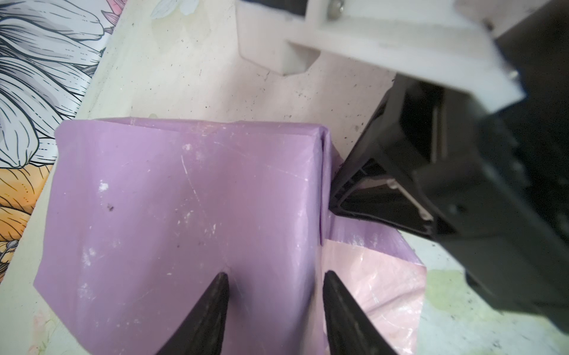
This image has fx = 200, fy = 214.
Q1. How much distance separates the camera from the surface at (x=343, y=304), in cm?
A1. 7.2

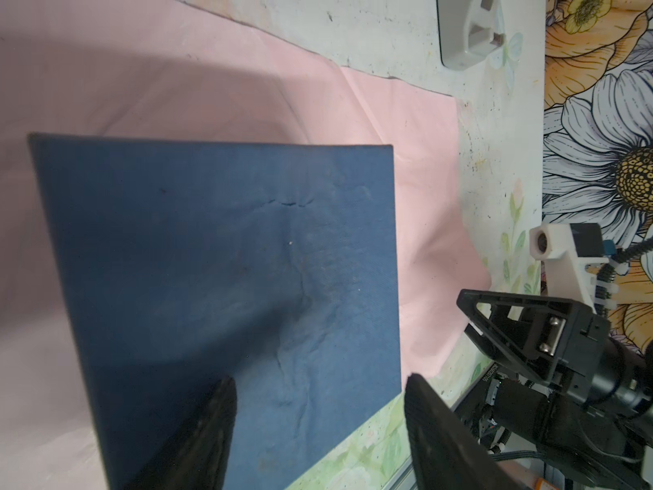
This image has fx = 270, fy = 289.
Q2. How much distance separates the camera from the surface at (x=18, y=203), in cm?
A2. 11.1

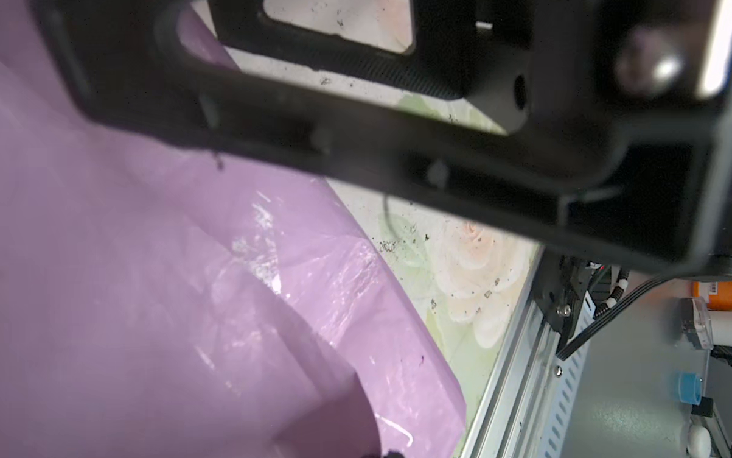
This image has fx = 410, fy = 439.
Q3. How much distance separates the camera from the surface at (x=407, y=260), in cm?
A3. 25.4

